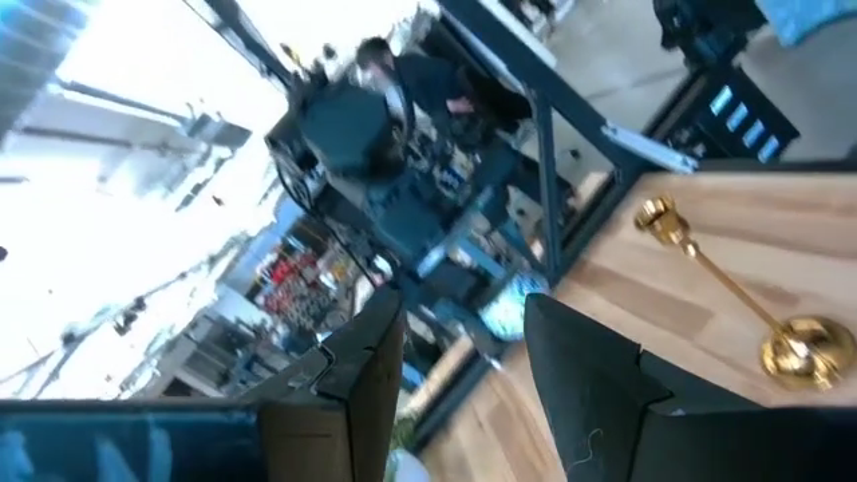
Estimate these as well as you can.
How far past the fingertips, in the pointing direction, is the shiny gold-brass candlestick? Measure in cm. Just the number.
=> 20.2
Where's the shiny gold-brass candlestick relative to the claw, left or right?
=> right
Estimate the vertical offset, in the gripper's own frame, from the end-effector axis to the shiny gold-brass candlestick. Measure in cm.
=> down 14.1
